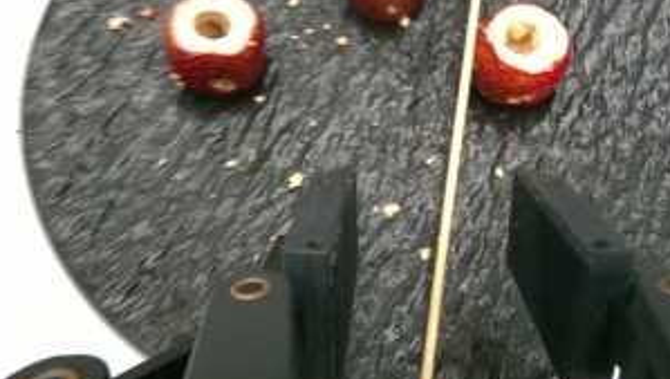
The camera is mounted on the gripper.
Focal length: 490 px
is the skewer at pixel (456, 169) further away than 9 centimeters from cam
Yes
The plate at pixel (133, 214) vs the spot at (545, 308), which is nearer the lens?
That's the spot at (545, 308).
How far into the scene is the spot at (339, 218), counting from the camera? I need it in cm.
8.3 centimeters from the camera.
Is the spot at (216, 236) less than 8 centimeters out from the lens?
No
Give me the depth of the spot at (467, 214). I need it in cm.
Roughly 14.0 centimeters.
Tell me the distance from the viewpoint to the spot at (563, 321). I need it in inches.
Somewhere near 2.9 inches.
